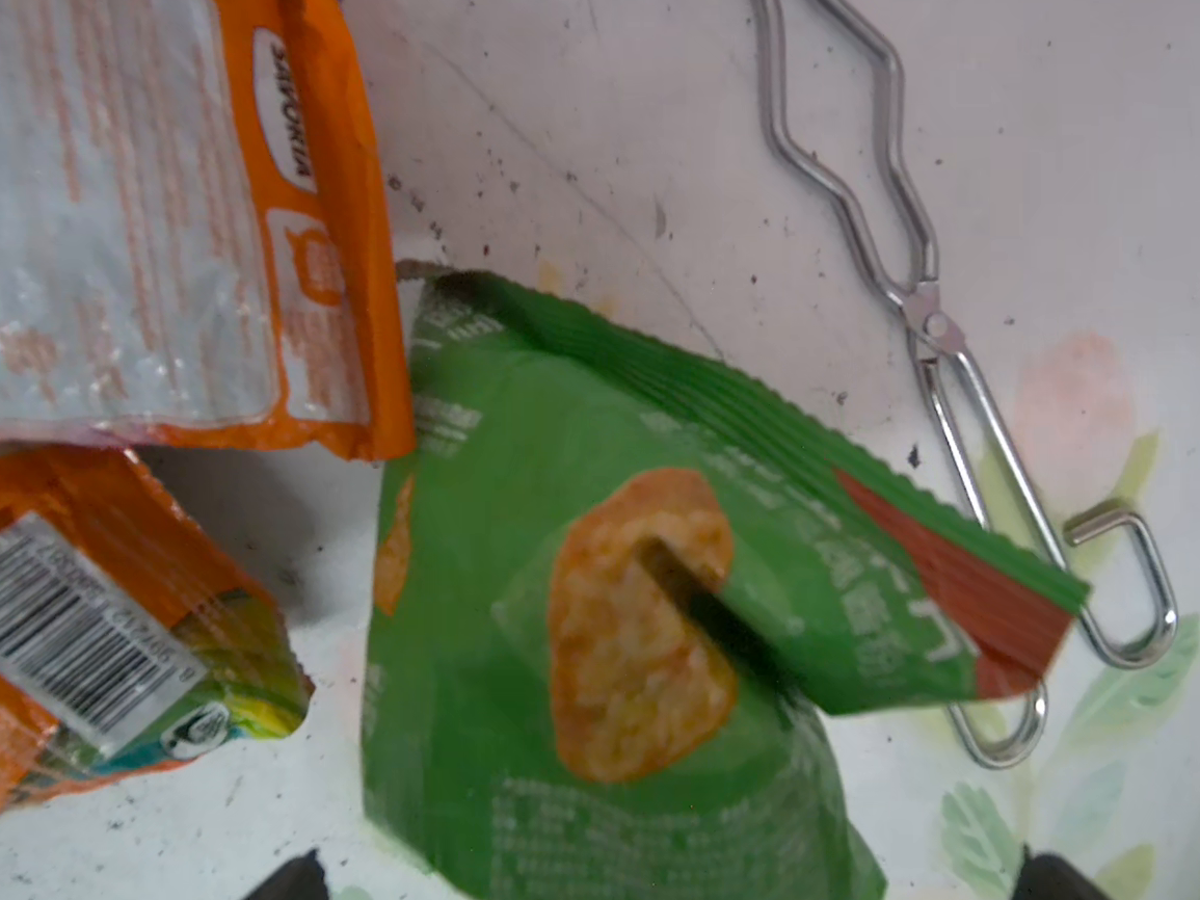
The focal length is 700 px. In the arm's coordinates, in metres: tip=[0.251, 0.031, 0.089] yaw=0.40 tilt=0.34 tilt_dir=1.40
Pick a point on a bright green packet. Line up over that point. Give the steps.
Bright green packet: pixel (621, 659)
Spot straight below the gripper: (663, 898)
Error right in the image ≈ -0.007 m
Error up in the image ≈ 0.038 m
Image right, in the arm's axes = (cos(yaw), sin(yaw)) = (cos(0.40), sin(0.40)) = (0.921, 0.389)
Image up, in the arm's axes = (-sin(yaw), cos(yaw)) = (-0.389, 0.921)
Move = error right × image right + error up × image up = -0.007 × (0.921, 0.389) + 0.038 × (-0.389, 0.921) = (-0.021, 0.032) m
New position = tip + move = (0.251, 0.031) + (-0.021, 0.032) = (0.230, 0.063) m
Length of the move = √((-0.021)² + 0.032²) = 0.038 m
Already lined up (within 0.02 m)? 0.038 ≥ 0.02, so no
